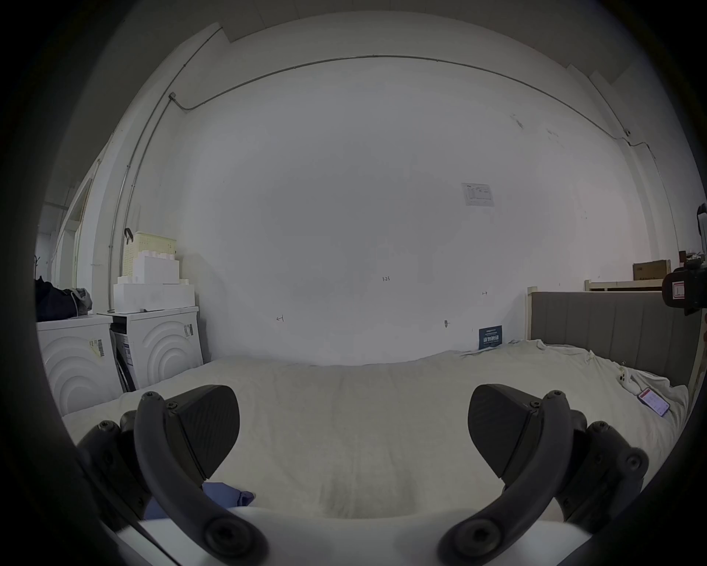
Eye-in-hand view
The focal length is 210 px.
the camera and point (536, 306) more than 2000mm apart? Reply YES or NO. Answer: NO
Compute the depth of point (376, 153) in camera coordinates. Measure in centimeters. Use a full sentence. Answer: Along the camera's viewing axis, point (376, 153) is 117.2cm out.
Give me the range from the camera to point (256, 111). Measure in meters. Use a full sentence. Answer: The depth of point (256, 111) is 1.241m.
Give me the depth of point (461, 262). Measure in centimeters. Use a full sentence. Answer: Along the camera's viewing axis, point (461, 262) is 112.6cm out.
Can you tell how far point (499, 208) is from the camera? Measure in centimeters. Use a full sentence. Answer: Seen from the camera, point (499, 208) lies at a depth of 111.2cm.
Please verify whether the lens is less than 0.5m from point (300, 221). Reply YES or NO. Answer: NO
